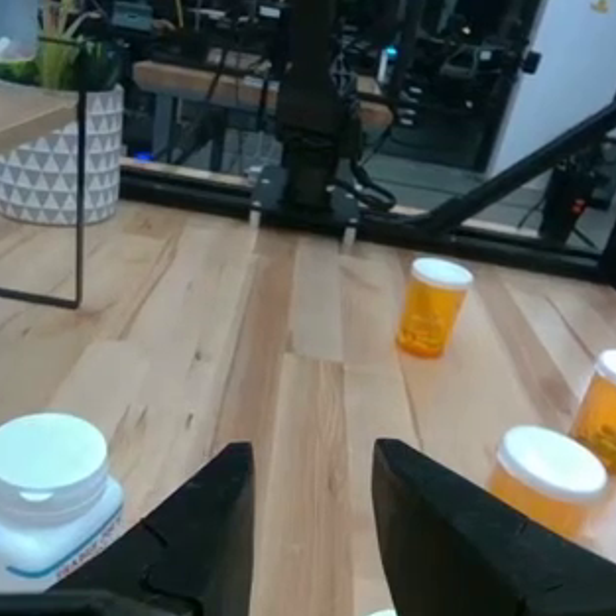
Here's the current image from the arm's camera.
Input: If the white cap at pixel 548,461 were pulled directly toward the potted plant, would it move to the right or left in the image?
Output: left
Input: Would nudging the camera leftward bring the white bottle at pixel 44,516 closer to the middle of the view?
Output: yes
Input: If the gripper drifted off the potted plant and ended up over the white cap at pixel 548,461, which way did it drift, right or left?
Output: right
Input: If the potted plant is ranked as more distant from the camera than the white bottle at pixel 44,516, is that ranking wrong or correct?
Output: correct
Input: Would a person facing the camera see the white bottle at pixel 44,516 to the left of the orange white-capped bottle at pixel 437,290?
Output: no
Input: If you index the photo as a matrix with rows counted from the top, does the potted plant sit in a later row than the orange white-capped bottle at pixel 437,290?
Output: no
